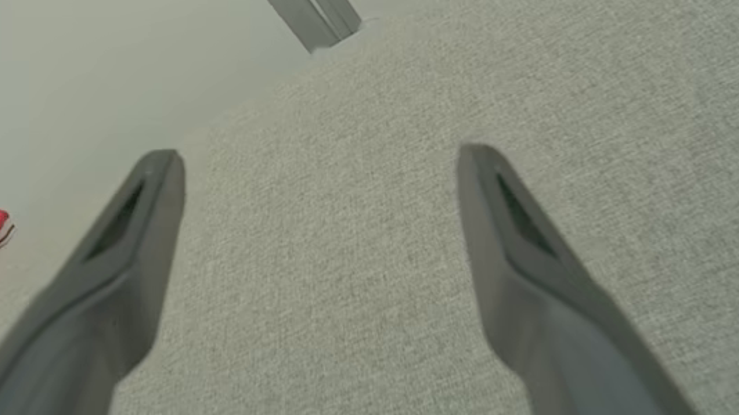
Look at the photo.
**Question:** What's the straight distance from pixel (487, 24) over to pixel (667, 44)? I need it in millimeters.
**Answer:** 105 millimetres

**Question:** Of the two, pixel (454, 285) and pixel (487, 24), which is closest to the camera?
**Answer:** pixel (454, 285)

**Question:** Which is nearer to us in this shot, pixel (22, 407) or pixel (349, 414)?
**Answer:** pixel (22, 407)

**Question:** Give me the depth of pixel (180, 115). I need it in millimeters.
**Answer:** 838 millimetres

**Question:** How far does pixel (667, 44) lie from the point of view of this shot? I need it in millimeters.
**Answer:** 281 millimetres

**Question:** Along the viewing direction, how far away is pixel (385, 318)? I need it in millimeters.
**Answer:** 267 millimetres

